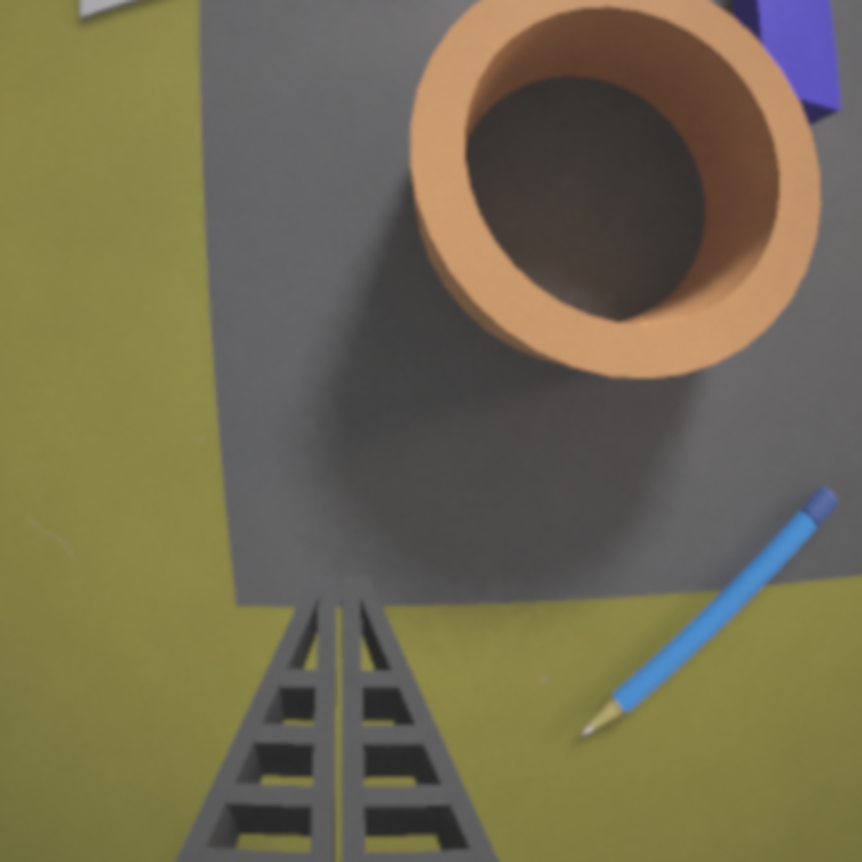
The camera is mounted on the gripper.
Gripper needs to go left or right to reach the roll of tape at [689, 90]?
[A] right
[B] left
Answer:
A
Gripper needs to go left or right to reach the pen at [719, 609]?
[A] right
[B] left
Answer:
A
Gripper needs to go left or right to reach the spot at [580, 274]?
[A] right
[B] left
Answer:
A
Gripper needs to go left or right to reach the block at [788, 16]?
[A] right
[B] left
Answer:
A
